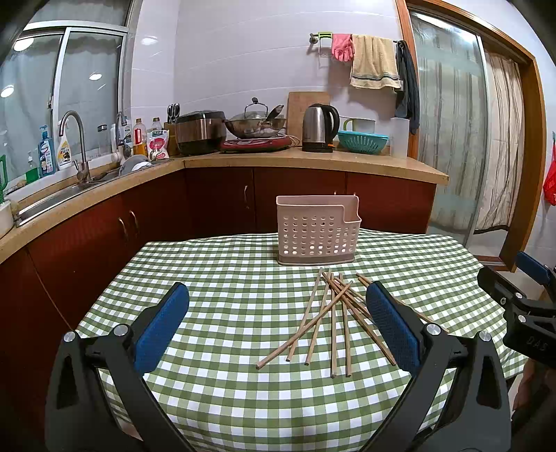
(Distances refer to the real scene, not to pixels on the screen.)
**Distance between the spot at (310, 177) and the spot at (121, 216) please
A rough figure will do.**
706mm

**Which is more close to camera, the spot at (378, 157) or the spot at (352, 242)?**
the spot at (352, 242)

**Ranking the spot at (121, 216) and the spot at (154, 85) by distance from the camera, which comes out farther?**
the spot at (154, 85)

